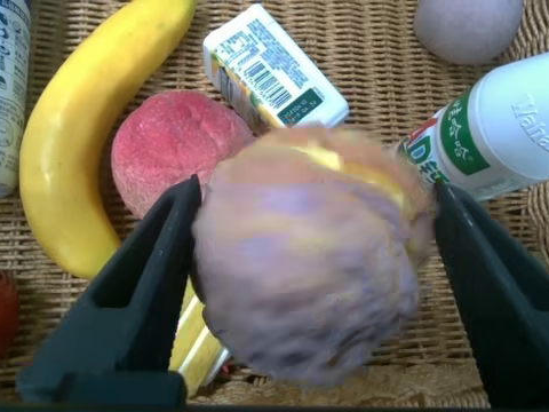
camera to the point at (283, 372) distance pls Approx. 8.7cm.
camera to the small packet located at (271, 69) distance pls Approx. 20.0cm.
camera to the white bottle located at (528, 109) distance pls Approx. 13.1cm.
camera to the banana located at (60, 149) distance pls Approx. 18.5cm.
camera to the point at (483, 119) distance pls Approx. 14.5cm.
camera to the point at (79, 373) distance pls Approx. 6.4cm.
